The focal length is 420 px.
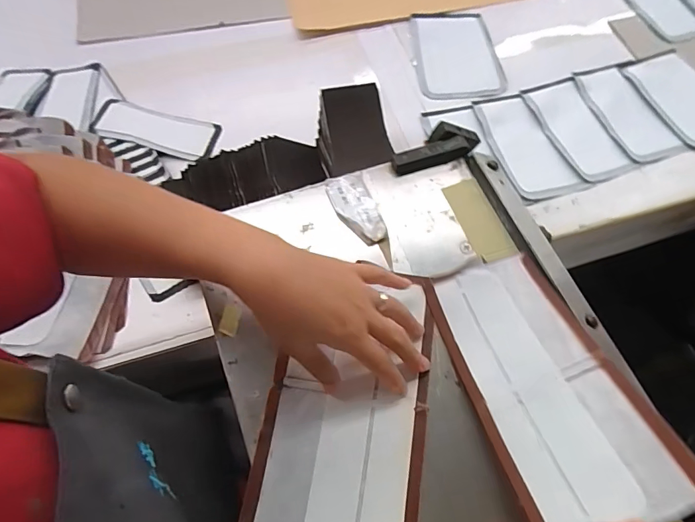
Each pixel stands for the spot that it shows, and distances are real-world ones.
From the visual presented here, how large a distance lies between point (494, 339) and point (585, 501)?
0.427 ft

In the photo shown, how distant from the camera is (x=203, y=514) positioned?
0.27m

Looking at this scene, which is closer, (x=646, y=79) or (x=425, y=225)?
(x=425, y=225)

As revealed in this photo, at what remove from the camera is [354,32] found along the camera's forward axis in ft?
2.43

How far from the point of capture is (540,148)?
1.940 feet

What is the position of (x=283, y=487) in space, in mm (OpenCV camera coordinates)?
(-46, 166, 298)

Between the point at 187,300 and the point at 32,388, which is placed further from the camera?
the point at 187,300

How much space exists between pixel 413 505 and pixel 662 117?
0.65 meters

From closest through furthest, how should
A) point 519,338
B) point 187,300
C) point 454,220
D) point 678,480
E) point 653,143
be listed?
point 678,480, point 519,338, point 454,220, point 187,300, point 653,143

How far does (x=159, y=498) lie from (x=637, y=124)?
0.72 m

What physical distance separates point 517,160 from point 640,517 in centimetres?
47.5

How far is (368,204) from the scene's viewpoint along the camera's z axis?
1.361 ft

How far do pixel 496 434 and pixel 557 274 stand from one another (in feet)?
0.54

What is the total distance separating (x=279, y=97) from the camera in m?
0.73

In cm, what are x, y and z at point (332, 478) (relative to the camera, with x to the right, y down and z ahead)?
(-1.0, 16.2, 30.0)

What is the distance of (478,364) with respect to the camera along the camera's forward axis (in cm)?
33.0

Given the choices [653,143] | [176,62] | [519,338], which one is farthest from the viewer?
[176,62]

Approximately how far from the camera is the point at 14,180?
287 mm

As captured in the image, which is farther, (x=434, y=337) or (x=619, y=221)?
(x=619, y=221)

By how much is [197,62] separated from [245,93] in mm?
101

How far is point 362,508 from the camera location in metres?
0.29

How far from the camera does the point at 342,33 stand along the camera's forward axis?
74.4 centimetres

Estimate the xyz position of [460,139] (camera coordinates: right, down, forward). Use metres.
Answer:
(0.119, -0.124, 0.435)
